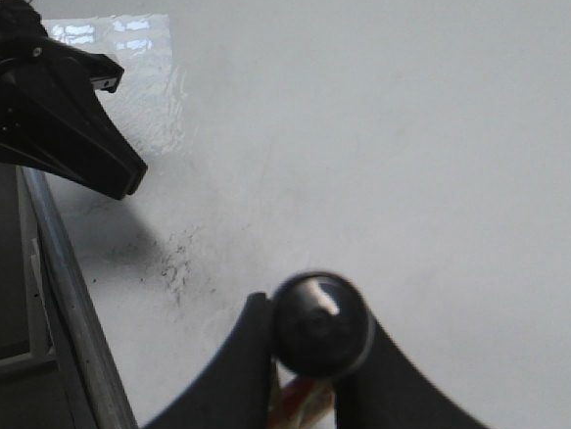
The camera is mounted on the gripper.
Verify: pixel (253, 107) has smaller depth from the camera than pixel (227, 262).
Nope
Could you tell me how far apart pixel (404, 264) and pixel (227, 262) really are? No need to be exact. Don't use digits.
Eleven centimetres
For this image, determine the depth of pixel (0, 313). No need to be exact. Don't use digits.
One hundred seventeen centimetres
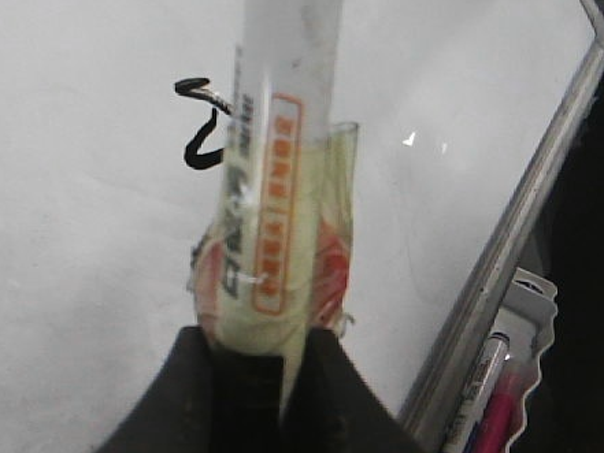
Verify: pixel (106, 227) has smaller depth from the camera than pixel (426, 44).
Yep
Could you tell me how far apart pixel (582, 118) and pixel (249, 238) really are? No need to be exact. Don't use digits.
Forty-two centimetres
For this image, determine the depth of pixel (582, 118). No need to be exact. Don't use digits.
Forty-seven centimetres
